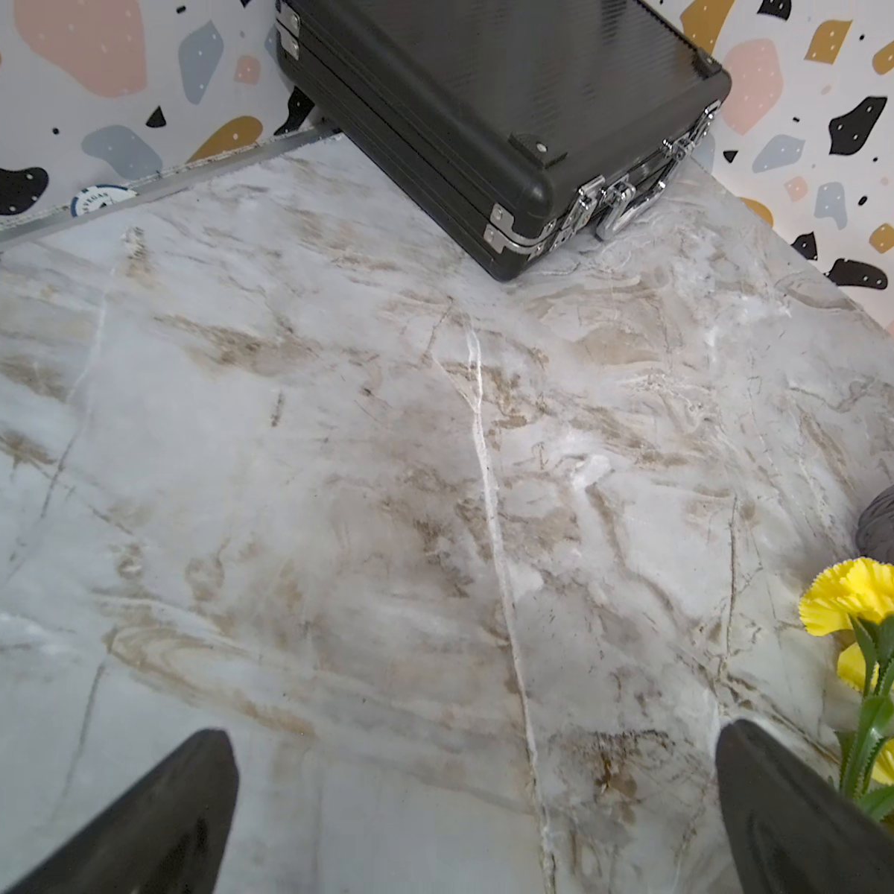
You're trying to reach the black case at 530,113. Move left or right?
Right.
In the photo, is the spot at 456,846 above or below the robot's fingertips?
Below.
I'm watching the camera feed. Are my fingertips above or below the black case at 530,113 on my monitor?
Below.
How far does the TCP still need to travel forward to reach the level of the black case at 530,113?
Approximately 26.7 cm.
